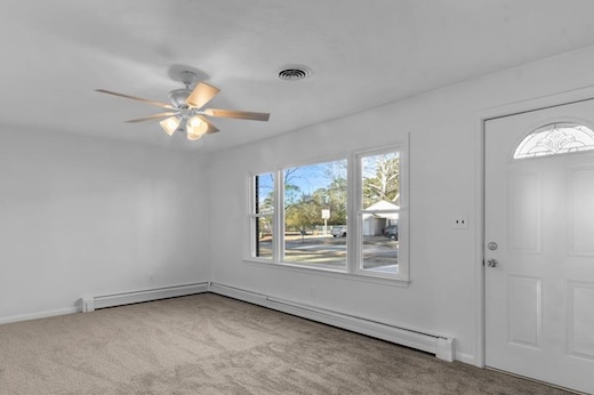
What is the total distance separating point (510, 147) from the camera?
10.6 feet

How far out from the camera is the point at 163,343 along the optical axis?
3.94 m

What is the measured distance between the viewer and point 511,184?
10.6ft

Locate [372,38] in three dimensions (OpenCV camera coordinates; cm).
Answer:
(54, -113, 269)

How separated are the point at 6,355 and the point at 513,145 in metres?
5.13

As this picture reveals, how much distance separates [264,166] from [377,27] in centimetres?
351

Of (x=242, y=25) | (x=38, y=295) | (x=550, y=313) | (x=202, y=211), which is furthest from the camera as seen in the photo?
(x=202, y=211)

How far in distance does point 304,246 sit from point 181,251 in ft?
8.23

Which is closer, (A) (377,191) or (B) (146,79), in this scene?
(B) (146,79)

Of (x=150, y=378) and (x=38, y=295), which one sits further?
(x=38, y=295)

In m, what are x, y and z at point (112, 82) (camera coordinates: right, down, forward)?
(-1.69, -1.04, 3.42)

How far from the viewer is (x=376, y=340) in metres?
3.96

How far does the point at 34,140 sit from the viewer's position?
5127 mm

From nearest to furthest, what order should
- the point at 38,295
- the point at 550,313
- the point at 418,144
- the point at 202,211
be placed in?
the point at 550,313 < the point at 418,144 < the point at 38,295 < the point at 202,211

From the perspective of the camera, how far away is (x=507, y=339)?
10.3ft

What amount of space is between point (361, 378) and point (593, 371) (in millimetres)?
1689

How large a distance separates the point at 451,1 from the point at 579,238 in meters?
2.01

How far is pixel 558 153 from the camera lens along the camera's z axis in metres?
2.99

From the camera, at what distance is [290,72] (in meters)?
3.26

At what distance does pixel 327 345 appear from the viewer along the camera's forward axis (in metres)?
3.81

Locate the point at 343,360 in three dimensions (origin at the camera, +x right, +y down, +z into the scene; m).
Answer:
(0.43, 1.51, 3.40)

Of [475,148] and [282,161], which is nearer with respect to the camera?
[475,148]

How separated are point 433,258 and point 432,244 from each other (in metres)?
0.14
